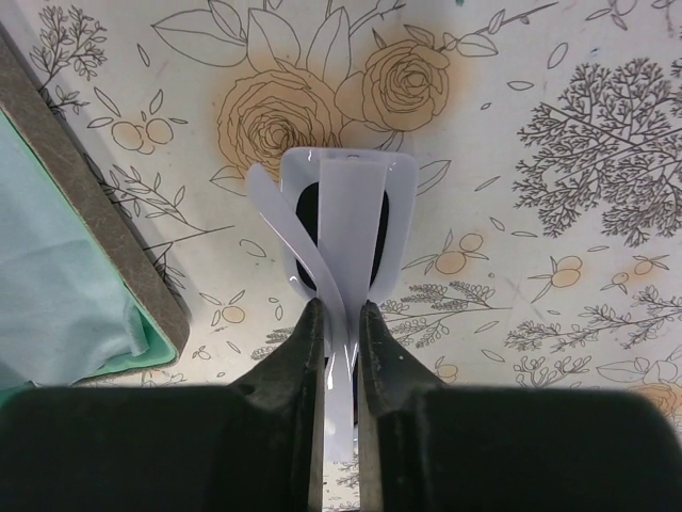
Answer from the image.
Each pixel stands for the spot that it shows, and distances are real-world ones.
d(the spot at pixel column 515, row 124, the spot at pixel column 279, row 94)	7.4cm
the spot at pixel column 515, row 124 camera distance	13.1cm
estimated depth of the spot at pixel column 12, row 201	14.2cm
